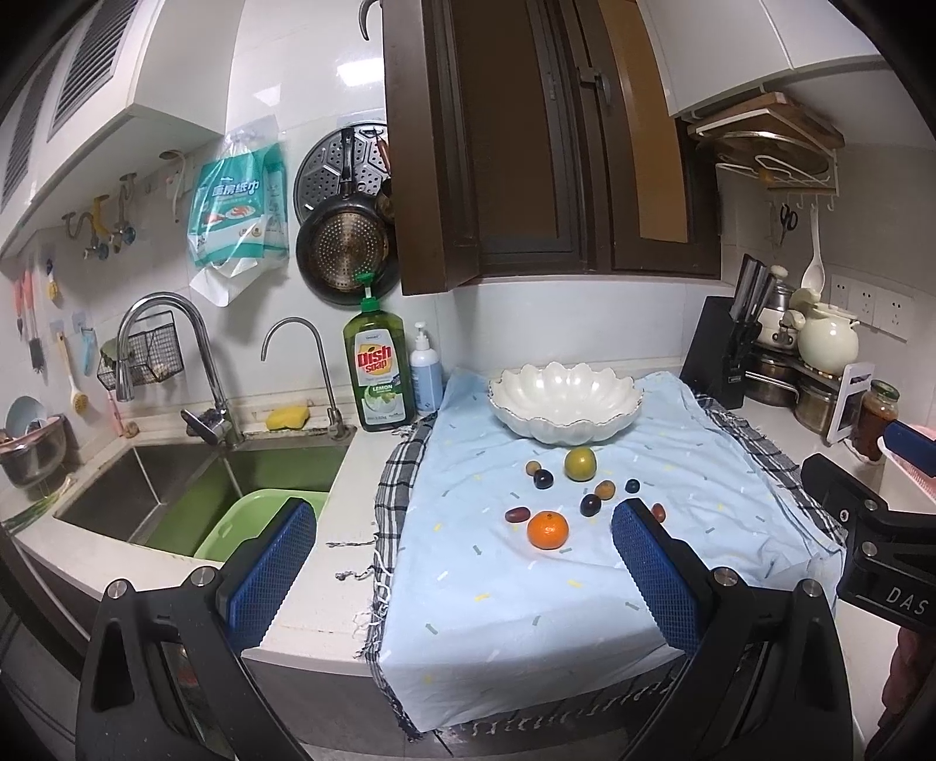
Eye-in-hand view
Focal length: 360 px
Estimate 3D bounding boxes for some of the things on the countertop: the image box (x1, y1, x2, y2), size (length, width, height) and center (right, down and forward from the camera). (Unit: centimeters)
1. orange tangerine: [527, 511, 569, 550], [4.5, 2.5, 3.1], [9.0, 16.9, 36.9] cm

